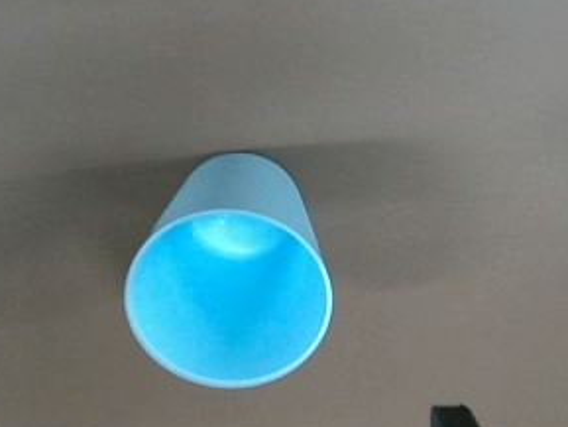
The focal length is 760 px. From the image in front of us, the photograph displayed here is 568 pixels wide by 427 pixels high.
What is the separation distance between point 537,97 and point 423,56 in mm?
55

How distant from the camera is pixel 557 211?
1.188ft

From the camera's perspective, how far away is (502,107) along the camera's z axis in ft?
1.11

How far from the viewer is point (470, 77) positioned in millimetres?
333

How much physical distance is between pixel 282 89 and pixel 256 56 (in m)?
0.02

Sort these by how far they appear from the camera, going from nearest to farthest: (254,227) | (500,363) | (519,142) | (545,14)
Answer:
(545,14) → (519,142) → (254,227) → (500,363)

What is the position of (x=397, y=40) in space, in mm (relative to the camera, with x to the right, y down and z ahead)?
(49, -75, 326)

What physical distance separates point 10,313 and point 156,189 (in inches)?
4.19

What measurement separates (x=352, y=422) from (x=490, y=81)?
0.20m

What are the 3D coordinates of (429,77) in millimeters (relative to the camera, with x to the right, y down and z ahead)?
(64, -60, 333)

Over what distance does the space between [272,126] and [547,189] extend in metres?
0.13

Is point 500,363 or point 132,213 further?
point 500,363

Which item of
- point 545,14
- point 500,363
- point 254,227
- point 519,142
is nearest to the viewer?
point 545,14

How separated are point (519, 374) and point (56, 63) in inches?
10.93

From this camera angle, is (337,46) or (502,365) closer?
(337,46)

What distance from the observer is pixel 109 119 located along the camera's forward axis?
0.34 metres

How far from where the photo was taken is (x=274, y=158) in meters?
0.35

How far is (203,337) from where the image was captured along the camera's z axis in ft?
1.06

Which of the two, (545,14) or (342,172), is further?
(342,172)

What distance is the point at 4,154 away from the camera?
0.35m

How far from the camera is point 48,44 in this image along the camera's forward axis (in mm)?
329

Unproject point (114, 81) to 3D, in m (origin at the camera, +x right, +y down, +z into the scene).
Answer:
(-0.076, -0.060, 0.336)

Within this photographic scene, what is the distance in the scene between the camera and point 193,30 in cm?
32.5
